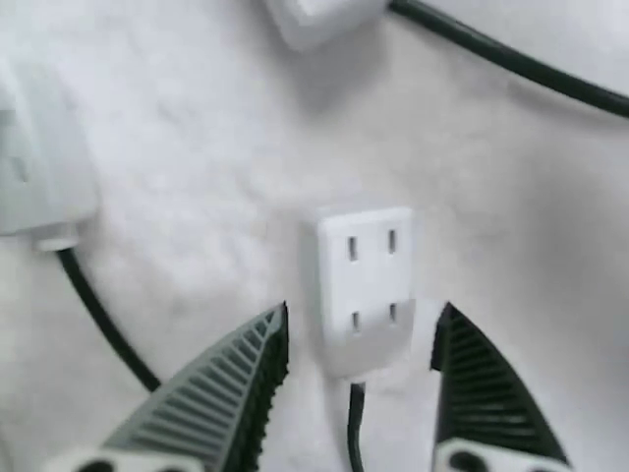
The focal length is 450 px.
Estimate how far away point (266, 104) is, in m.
0.127
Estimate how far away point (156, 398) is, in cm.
9.4
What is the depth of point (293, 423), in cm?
16.3
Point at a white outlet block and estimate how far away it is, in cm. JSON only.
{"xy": [357, 246], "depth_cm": 12.6}
